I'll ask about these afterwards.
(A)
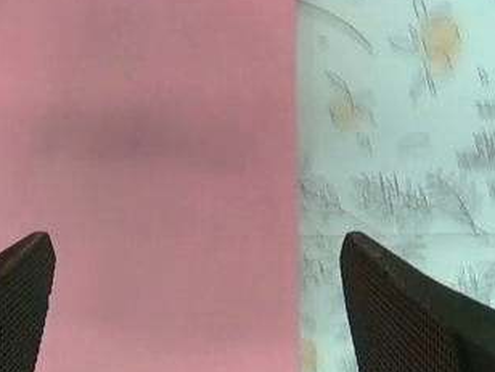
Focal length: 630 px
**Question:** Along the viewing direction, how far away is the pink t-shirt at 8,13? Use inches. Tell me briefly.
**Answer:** The depth is 8.4 in.

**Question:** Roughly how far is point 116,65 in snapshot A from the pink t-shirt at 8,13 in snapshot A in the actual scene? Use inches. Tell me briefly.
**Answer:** Just about 1.6 in.

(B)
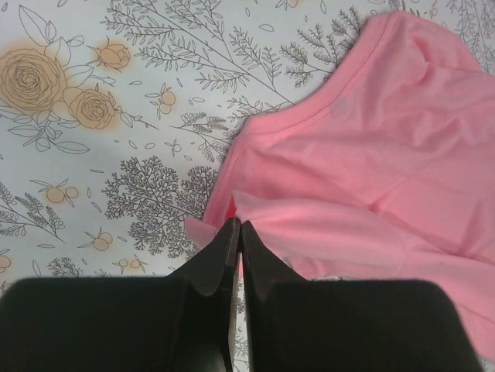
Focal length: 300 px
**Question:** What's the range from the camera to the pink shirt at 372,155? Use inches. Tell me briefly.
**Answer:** Looks like 10.7 in.

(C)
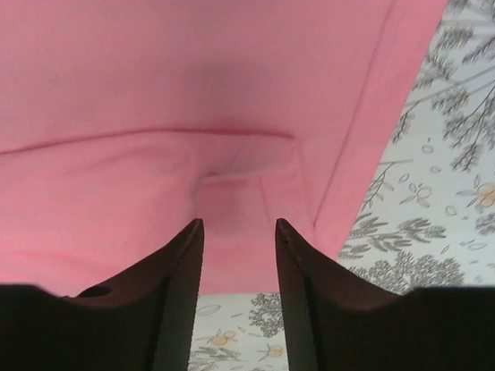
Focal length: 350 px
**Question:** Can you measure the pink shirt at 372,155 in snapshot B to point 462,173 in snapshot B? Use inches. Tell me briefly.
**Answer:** Close to 4.6 in.

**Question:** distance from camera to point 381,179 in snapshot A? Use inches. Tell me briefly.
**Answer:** Roughly 9.4 in from the viewpoint.

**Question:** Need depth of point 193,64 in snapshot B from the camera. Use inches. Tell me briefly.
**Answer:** Estimated at 8.7 in.

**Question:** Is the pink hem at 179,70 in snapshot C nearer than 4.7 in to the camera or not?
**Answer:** No.

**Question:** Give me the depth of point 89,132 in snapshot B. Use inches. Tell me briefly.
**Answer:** 8.4 in, roughly.

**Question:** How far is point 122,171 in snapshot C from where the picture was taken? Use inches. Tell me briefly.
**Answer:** It's 7.9 in away.

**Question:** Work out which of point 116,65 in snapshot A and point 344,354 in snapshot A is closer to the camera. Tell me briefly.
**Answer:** Point 116,65 in snapshot A, I think.

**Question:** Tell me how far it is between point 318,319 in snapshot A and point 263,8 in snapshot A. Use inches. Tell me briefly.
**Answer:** I get 4.7 in.

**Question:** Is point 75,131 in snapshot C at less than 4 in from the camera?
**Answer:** No.

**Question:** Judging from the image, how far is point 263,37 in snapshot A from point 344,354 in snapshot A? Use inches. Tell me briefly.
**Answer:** Roughly 5.1 in.

